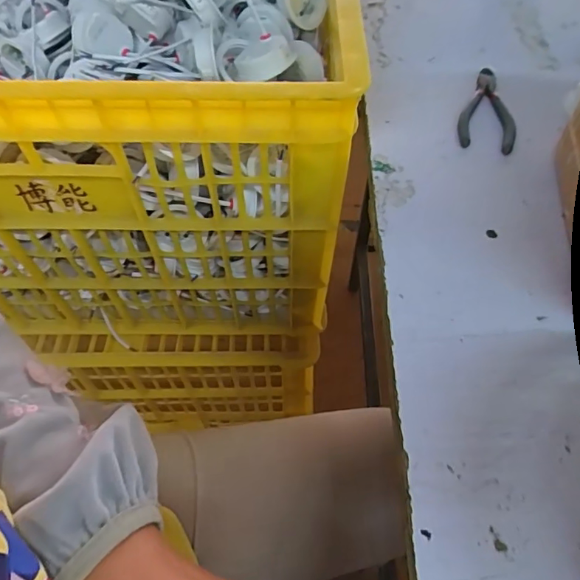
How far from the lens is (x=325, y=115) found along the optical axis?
1.329ft

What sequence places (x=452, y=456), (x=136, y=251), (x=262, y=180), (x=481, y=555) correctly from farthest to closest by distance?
1. (x=136, y=251)
2. (x=262, y=180)
3. (x=452, y=456)
4. (x=481, y=555)

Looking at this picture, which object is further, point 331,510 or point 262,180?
point 262,180

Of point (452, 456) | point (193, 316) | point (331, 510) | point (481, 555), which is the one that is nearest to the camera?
point (481, 555)

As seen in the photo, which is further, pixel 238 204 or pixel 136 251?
pixel 136 251

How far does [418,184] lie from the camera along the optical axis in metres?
0.410

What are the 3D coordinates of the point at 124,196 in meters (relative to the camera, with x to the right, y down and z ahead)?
(-0.175, -0.098, 0.493)

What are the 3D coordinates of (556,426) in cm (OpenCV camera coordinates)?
(16.6, 8.5, 29.2)

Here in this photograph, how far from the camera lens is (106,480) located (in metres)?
0.219

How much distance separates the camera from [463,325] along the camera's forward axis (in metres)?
0.333

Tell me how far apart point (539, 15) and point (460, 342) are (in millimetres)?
474

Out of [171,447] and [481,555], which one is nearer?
[481,555]

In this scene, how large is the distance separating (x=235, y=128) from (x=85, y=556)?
34.1 centimetres

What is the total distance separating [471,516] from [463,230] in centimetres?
21.5

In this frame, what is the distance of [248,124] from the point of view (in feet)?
1.375

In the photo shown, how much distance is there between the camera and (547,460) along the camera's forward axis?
0.281m

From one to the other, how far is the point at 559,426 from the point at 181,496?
12.07 inches

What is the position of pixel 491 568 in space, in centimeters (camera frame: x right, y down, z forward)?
(10.7, 14.8, 24.9)

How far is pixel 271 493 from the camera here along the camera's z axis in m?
0.424

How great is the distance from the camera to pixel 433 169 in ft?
1.385

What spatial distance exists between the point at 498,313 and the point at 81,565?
296 mm

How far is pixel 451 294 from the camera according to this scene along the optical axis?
349mm

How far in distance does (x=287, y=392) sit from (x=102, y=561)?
25.24 inches
